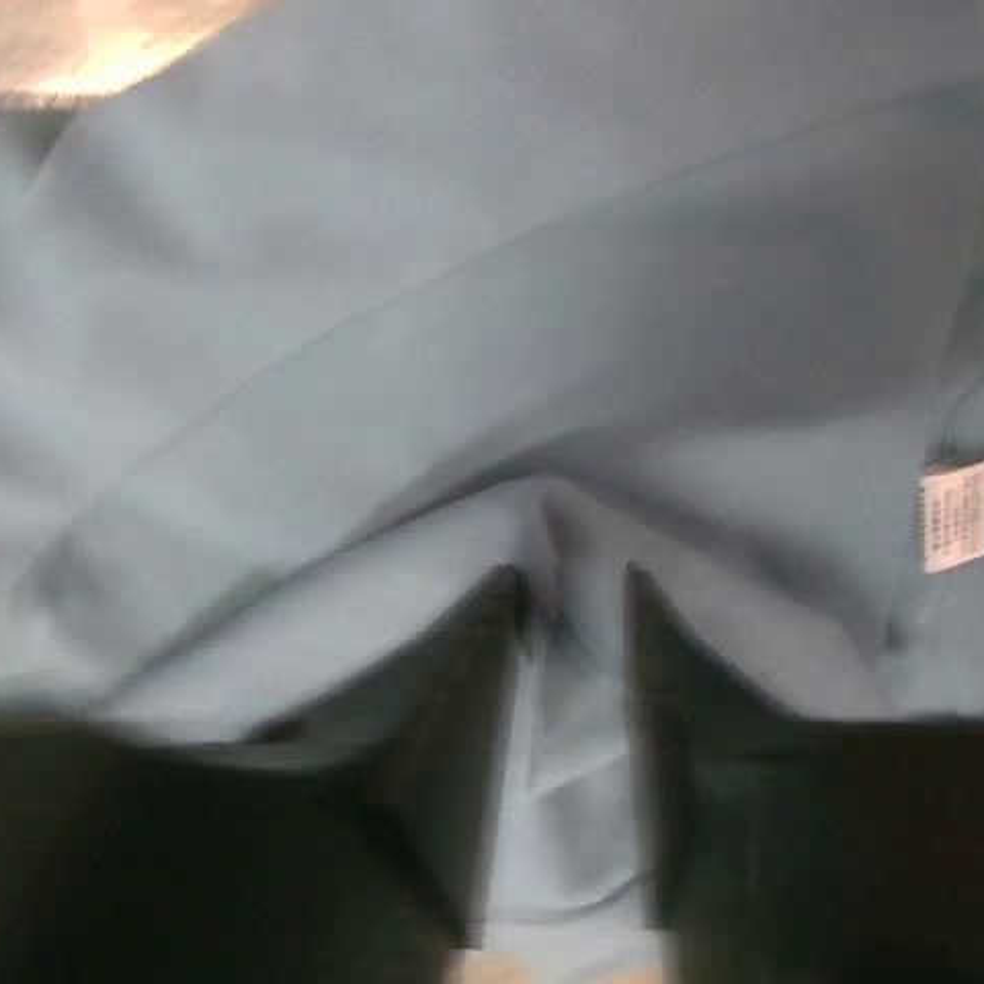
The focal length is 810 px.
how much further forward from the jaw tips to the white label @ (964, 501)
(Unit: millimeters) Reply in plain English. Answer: The white label @ (964, 501) is 49 millimetres ahead.
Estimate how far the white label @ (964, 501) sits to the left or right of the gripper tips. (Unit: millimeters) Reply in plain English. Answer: My estimate is 100 millimetres right.
